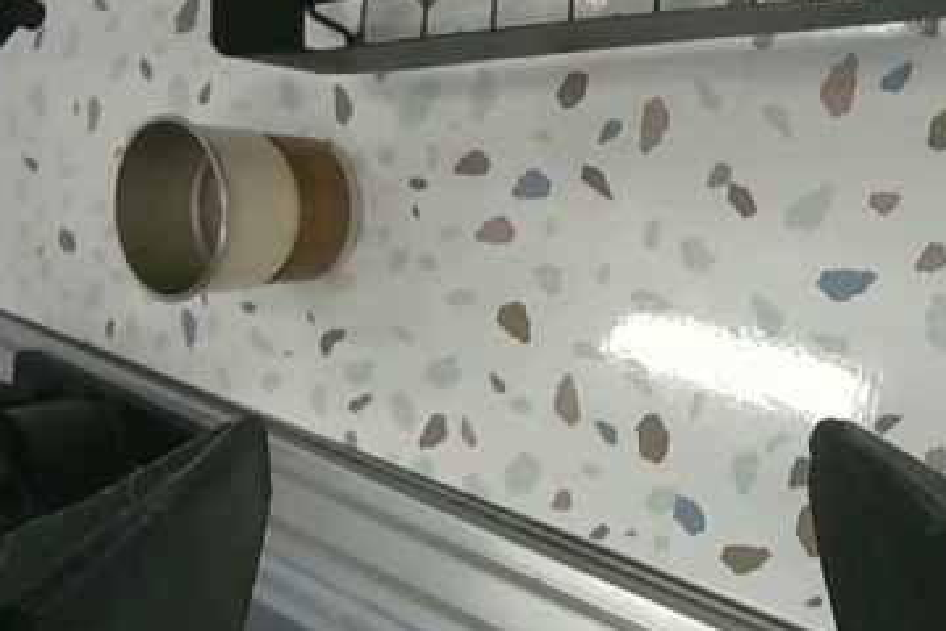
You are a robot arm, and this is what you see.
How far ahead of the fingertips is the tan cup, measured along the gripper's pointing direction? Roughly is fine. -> 21 centimeters.
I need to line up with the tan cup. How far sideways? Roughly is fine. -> Left by 13 centimeters.
